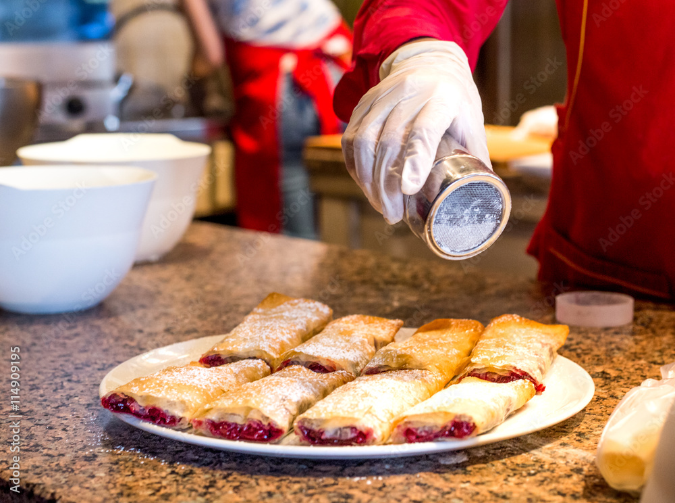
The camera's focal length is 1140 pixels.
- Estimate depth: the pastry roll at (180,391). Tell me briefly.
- Roughly 79.3 cm from the viewpoint.
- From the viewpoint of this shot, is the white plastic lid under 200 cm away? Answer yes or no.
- yes
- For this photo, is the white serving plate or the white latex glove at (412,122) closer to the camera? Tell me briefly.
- The white serving plate is nearer the lens.
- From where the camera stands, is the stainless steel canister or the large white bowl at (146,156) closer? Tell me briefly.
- The stainless steel canister, I think.
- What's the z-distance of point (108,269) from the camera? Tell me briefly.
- Maybe 109.9 cm.
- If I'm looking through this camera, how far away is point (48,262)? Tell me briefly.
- Approximately 105.8 cm.
